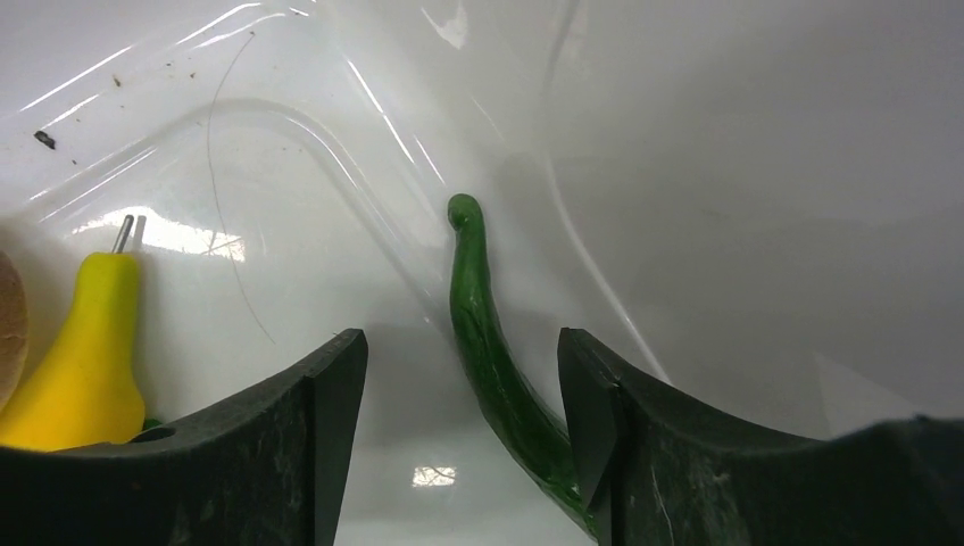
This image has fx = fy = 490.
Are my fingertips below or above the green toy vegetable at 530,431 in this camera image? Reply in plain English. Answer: In the camera image, the fingertips are above the green toy vegetable at 530,431.
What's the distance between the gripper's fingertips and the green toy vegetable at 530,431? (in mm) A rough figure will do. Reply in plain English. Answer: approx 38 mm
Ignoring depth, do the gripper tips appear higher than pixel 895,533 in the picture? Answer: yes
